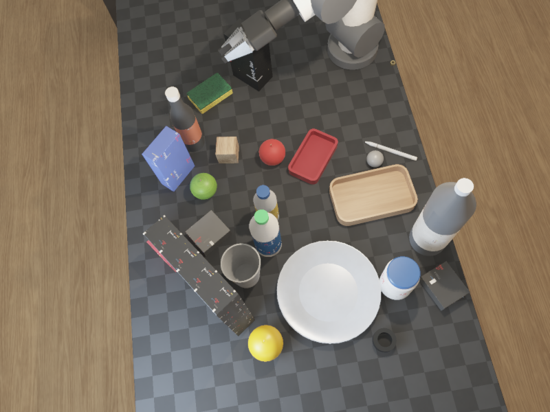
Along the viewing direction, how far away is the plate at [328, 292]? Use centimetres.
~115.0 centimetres
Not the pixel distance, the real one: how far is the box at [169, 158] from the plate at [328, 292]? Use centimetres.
~49.5 centimetres
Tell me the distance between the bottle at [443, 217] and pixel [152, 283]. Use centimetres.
~68.9 centimetres
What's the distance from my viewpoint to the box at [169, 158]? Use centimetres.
~117.2 centimetres
